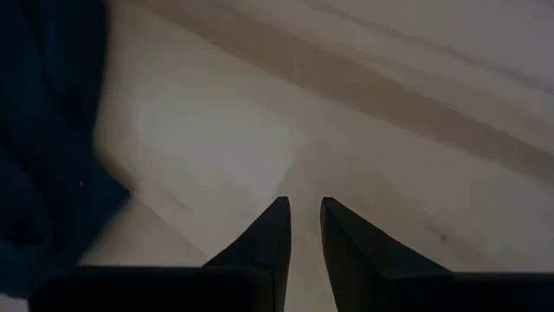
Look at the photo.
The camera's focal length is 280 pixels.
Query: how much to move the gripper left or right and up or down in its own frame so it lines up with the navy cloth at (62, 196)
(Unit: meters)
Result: 0.161 left, 0.037 down
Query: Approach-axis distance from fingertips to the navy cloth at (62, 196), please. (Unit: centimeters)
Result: 7.6
